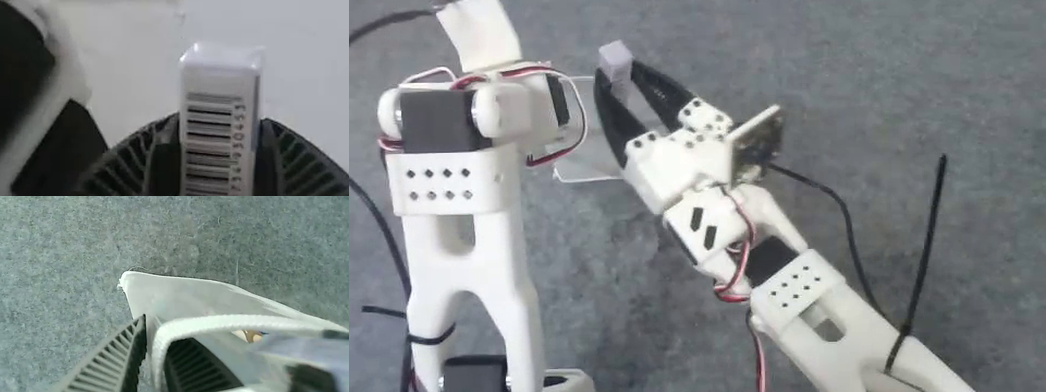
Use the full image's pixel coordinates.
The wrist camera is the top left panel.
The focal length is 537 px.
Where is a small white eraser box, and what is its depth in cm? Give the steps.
Position in the image: (221, 79)
Edge pixels: (180, 174), (253, 175)
Apparent size = √((253 - 180)² + (175 - 174)²) = 73 px
True size ≈ 1.7 cm
Depth = focal length · true size / apparent size = 537 · 1.7 / 73 = 12.5 cm
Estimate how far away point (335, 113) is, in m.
0.51
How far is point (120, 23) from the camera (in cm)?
72.3
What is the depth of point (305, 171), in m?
0.11
